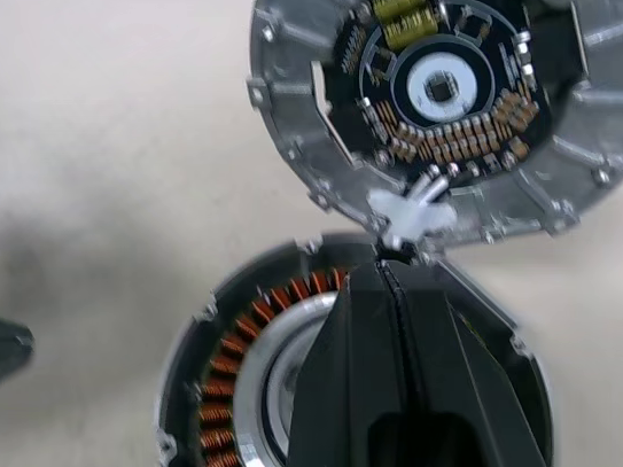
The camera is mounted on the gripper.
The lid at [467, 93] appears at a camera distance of 4.2 inches.
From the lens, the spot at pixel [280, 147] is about 4.9 inches away.
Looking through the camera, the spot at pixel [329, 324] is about 3.0 inches away.
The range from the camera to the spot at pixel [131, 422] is 5.3 inches.
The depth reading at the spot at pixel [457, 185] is 4.7 inches.
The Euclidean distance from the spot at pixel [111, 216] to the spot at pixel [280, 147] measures 3.5 inches.
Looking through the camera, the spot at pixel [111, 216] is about 7.0 inches away.
